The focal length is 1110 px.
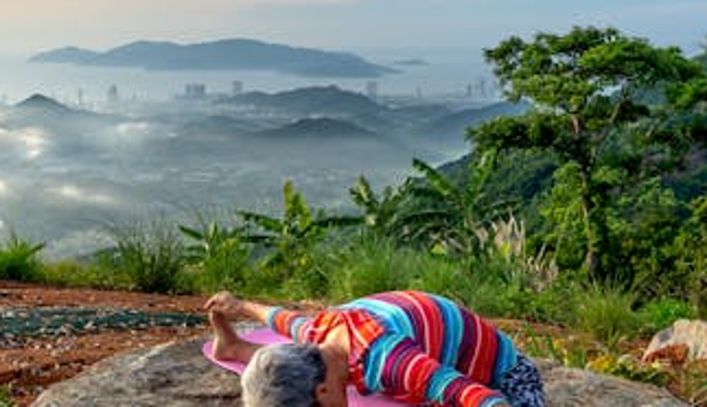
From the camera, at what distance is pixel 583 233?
44.8 ft

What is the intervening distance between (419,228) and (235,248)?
2938 millimetres

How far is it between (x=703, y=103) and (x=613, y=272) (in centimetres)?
292

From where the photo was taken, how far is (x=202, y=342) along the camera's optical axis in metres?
5.10

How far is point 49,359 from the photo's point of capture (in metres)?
5.81

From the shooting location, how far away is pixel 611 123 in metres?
13.8

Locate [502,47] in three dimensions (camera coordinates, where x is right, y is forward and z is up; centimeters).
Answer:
(189, 1429, 201)

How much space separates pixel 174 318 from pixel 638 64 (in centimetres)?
821

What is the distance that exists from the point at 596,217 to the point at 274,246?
435 cm

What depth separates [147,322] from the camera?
7150mm

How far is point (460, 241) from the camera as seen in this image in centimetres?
1225

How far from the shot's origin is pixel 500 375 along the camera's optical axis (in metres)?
3.97

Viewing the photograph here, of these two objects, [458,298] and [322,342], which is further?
[458,298]

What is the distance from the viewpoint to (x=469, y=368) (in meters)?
3.91

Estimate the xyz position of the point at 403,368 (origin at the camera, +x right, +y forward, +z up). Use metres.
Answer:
(0.16, 3.70, -0.54)

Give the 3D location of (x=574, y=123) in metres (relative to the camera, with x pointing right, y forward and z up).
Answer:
(2.67, 13.78, 0.99)

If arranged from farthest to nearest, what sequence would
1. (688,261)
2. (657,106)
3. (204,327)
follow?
(657,106)
(688,261)
(204,327)

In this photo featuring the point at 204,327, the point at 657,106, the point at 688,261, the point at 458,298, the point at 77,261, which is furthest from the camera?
the point at 657,106

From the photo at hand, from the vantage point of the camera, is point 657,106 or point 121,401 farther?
point 657,106

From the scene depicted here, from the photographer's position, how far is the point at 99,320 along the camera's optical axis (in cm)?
695

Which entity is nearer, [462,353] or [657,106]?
[462,353]

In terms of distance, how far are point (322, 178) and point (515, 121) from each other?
251 cm

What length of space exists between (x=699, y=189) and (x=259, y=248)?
1113 cm
